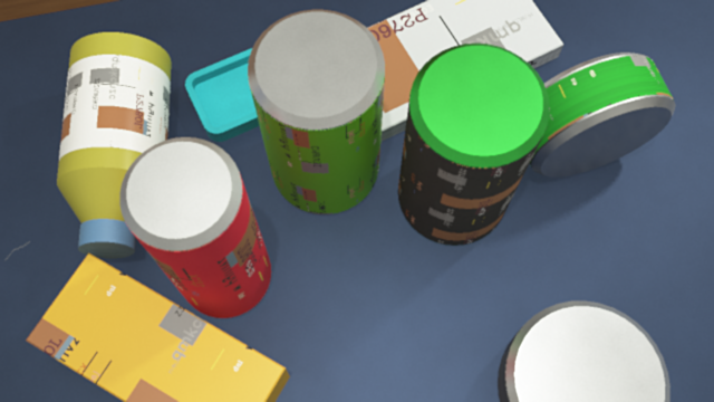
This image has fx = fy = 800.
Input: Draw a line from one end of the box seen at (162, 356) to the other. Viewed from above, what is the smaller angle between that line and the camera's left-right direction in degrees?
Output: 30 deg.
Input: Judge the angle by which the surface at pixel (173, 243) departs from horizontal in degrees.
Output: 44 deg.
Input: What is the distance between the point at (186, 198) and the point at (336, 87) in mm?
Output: 88 millimetres.
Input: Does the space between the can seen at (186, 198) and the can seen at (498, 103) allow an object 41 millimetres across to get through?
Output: Yes.
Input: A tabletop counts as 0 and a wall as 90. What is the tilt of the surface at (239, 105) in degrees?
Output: 0 deg.
